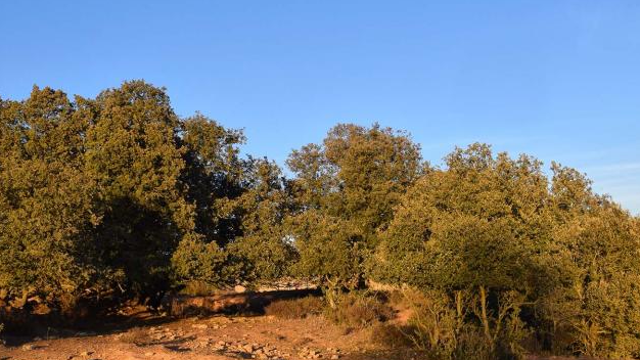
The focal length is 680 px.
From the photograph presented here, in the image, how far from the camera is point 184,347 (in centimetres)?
1679

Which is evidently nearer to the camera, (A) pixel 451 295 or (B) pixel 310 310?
(A) pixel 451 295

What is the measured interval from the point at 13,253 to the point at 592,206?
16.2 metres

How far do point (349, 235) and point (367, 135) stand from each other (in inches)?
456

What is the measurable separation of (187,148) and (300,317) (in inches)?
312

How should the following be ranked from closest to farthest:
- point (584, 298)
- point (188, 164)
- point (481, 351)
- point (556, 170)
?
point (481, 351)
point (584, 298)
point (556, 170)
point (188, 164)

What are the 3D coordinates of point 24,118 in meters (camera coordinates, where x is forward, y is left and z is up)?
(23.58, 10.10, 2.11)

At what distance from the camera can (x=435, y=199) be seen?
19629mm

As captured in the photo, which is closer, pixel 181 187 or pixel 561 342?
pixel 561 342

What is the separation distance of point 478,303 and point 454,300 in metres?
0.84

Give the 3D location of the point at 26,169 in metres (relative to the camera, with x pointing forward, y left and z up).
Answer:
(19.76, 8.40, 0.31)

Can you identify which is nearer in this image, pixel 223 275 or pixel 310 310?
pixel 223 275

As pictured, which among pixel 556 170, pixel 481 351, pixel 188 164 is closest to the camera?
pixel 481 351

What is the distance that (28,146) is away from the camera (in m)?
22.7

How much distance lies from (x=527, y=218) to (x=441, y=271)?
295 centimetres

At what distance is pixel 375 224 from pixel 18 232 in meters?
16.9

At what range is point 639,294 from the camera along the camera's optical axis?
16596 mm

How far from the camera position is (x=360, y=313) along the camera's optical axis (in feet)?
79.0

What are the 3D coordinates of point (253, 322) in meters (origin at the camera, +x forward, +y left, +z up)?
(24.10, 2.35, -5.02)

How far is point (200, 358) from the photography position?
14.4 m

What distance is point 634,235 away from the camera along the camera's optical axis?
17358 millimetres

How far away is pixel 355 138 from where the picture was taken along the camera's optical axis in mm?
35441

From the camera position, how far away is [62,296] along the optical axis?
2328 centimetres
